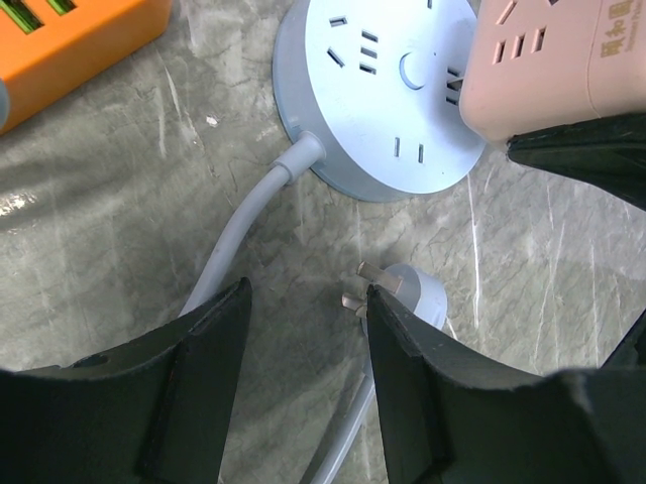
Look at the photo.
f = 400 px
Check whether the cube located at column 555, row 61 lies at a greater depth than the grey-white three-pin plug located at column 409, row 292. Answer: No
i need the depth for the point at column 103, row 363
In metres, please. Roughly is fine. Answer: 0.07 metres
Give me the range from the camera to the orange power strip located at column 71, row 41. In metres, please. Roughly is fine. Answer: 0.10 metres
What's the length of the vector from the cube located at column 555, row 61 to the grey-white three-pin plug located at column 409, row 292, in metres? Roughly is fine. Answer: 0.09 metres
